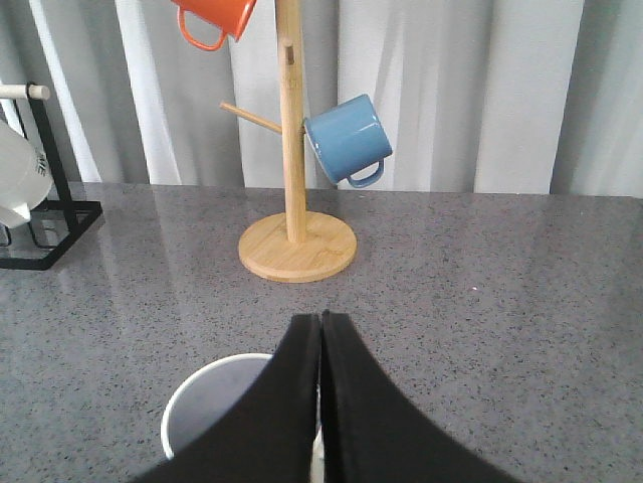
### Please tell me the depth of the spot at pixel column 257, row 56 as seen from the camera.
61.6 centimeters.

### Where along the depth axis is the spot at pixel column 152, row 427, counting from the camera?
35.7 centimeters.

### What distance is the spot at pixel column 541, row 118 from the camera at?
59.0 centimeters.

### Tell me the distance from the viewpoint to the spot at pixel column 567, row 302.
46.4 centimeters.

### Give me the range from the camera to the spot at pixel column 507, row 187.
64.7 centimeters.

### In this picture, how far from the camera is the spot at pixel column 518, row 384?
38.4 centimeters.

